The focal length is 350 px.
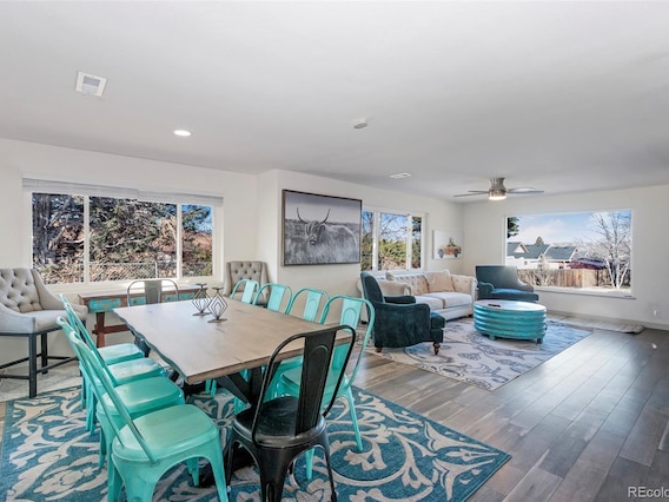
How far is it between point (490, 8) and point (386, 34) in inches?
18.9

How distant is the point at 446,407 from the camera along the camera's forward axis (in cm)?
293

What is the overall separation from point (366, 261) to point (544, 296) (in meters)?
3.92

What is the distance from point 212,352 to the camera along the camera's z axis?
181cm

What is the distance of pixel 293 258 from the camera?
5.13 metres

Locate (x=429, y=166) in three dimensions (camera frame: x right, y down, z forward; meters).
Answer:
(1.30, -1.15, 4.78)

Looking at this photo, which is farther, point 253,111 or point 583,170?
point 583,170

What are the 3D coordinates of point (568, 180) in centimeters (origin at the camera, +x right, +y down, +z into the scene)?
(373, -112, 562)

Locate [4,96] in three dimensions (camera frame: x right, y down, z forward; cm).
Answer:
(-243, -114, 249)

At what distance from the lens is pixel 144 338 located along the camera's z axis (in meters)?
2.08

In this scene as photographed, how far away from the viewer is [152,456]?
1427 millimetres

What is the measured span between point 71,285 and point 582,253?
8.61 m

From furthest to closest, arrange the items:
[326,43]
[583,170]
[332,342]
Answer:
[583,170]
[326,43]
[332,342]

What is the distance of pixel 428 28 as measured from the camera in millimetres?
1732

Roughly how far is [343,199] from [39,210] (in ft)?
13.1

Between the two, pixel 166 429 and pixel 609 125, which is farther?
pixel 609 125

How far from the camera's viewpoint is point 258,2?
1.54 m

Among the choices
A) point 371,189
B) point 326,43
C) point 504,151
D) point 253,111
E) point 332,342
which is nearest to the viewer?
point 332,342

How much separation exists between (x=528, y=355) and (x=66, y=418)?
190 inches

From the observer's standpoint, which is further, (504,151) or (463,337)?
(463,337)

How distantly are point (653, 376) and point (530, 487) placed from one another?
2.83 m

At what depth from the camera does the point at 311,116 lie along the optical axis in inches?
115

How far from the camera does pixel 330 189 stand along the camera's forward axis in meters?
5.66
